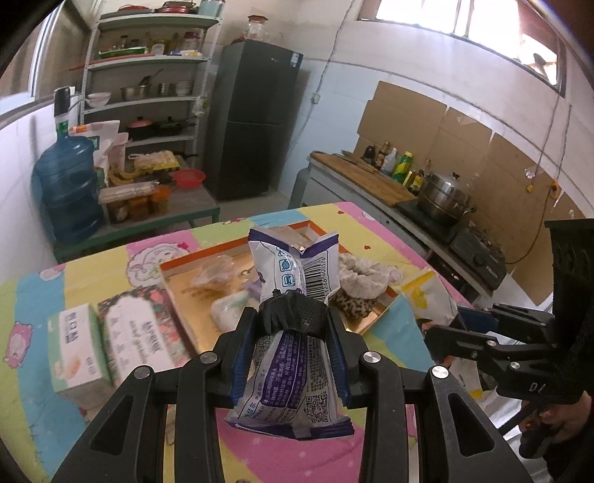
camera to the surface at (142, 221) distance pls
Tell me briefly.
Around 79.7 cm.
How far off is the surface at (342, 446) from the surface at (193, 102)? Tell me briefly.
roughly 222.8 cm
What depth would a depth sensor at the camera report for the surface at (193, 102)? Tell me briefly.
153.1 cm from the camera.
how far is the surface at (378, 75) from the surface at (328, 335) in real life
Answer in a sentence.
My estimate is 187.6 cm.
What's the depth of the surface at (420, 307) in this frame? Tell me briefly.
Close to 13.8 cm.
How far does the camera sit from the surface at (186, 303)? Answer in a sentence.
That's 27.7 cm.
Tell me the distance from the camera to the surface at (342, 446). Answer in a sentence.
The depth is 18.5 cm.
